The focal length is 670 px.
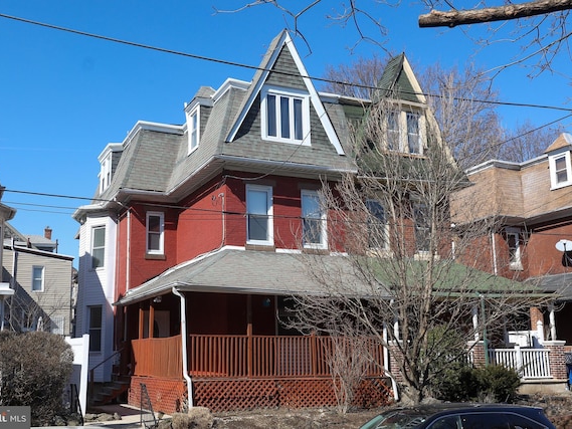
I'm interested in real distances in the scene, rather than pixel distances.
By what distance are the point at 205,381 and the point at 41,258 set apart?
102 feet

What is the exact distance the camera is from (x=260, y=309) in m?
20.4

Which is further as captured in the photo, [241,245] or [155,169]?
[155,169]

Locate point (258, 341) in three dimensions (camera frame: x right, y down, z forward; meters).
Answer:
(-0.74, 3.46, 18.25)

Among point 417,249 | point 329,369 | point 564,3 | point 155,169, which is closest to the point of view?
point 564,3

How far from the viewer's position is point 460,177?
622 inches

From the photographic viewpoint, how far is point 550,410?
17.5 metres

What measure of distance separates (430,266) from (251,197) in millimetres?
8228

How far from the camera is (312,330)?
19.1 m

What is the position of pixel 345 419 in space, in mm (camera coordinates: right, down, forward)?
(1425, 4928, 16070)

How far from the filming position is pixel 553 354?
21937 mm

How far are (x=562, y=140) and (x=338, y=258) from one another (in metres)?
15.5

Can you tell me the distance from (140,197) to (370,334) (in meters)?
10.5

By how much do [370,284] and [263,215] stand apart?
690 cm

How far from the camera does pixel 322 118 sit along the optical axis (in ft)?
72.7

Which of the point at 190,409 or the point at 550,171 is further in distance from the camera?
the point at 550,171

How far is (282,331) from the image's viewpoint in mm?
20625

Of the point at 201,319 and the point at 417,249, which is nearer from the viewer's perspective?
the point at 417,249

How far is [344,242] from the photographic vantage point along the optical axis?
17.0m

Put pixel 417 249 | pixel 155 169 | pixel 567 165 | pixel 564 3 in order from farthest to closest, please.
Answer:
pixel 567 165 > pixel 155 169 > pixel 417 249 > pixel 564 3

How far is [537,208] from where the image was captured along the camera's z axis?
101 ft

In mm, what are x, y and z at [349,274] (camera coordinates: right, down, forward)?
(1710, 1628, 18056)

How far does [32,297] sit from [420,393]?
118 feet
